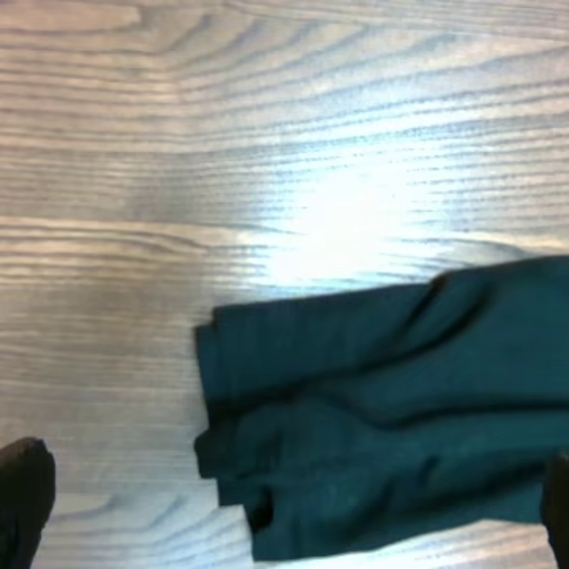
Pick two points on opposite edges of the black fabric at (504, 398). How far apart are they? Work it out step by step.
Physical span ~ 15.4 cm
Edge pixels: (493, 267), (515, 519)
Span in pixels = sqrt((515 - 493)**2 + (519 - 267)**2) = 253 px
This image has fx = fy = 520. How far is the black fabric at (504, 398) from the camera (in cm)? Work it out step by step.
Depth = focal length * physical span / span in pixels = 520 * 15.4 / 253 = 31.7 cm
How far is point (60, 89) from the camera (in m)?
0.288
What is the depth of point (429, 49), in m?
0.307
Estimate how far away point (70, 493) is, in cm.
30.2
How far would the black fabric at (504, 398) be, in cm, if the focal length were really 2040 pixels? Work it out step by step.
Depth = focal length * physical span / span in pixels = 2040 * 15.4 / 253 = 124.2 cm
